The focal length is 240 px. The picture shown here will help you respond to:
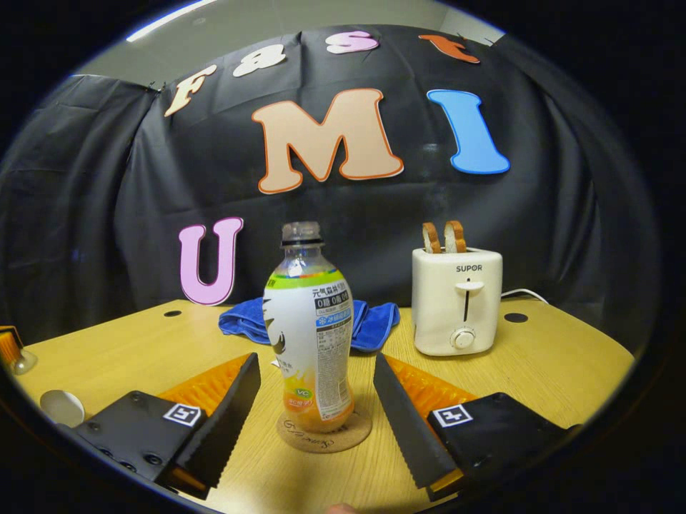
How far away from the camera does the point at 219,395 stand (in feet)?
0.255

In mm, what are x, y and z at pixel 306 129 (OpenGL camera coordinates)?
(-84, 373, -498)

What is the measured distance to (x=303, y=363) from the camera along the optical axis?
0.403 ft

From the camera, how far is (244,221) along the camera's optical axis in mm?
588

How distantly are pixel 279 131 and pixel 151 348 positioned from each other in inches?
26.40

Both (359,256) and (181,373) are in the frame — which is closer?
(181,373)

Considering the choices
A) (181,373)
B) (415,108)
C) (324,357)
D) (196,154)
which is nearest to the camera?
(324,357)

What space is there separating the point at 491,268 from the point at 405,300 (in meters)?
0.299

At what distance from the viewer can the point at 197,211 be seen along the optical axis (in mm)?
593

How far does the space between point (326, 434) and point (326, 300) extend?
15.0 cm

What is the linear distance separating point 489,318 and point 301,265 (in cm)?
26.0

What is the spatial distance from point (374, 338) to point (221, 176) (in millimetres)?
638

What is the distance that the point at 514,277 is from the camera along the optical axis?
0.452 meters

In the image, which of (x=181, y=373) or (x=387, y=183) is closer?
(x=181, y=373)

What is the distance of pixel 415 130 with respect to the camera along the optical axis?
0.445 meters

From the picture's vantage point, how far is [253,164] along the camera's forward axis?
55.7cm

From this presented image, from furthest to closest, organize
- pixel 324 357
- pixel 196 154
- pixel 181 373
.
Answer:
pixel 196 154, pixel 181 373, pixel 324 357

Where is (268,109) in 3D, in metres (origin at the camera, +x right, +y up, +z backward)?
(-0.203, 0.492, -0.510)

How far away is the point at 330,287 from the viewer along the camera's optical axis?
0.410 feet

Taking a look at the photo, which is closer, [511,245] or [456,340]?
[456,340]

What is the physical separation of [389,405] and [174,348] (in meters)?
0.423

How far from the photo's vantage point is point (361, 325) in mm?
410

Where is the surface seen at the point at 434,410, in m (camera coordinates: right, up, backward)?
(0.043, -0.076, -0.074)
